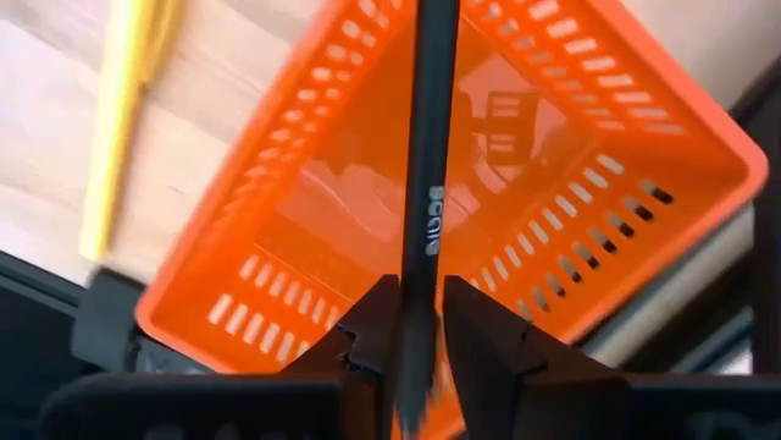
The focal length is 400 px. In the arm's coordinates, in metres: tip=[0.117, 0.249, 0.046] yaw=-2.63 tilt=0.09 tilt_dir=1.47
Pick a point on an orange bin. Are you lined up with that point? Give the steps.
Orange bin: pixel (605, 165)
Where the gripper would land: (427, 290)
Gap right in the image ≈ 0.064 m
Gap up in the image ≈ 0.022 m
Image right, in the arm's axes = (cos(yaw), sin(yaw)) = (cos(-2.63), sin(-2.63)) = (-0.872, -0.490)
Image up, in the arm's axes = (-sin(yaw), cos(yaw)) = (0.490, -0.872)
Move = gap right · image right + gap up · image up = 0.064 · (-0.872, -0.490) + 0.022 · (0.490, -0.872) = (-0.045, -0.051) m
Goal = tip + move = (0.117, 0.249) + (-0.045, -0.051) = (0.072, 0.198) m
Distance to move = √((-0.045)² + (-0.051)²) = 0.068 m
Lined up (within 0.02 m)? 0.068 ≥ 0.02, so no
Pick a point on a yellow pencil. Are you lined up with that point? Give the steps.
Yellow pencil: pixel (144, 18)
Where the gripper would land: (427, 290)
Gap right in the image ≈ -0.097 m
Gap up in the image ≈ 0.068 m
Image right, in the arm's axes = (cos(yaw), sin(yaw)) = (cos(-2.63), sin(-2.63)) = (-0.872, -0.490)
Image up, in the arm's axes = (-sin(yaw), cos(yaw)) = (0.490, -0.872)
Move = gap right · image right + gap up · image up = -0.097 · (-0.872, -0.490) + 0.068 · (0.490, -0.872) = (0.118, -0.012) m
Goal = tip + move = (0.117, 0.249) + (0.118, -0.012) = (0.235, 0.237) m
Distance to move = √(0.118² + (-0.012)²) = 0.119 m
Lined up (within 0.02 m)? 0.119 ≥ 0.02, so no
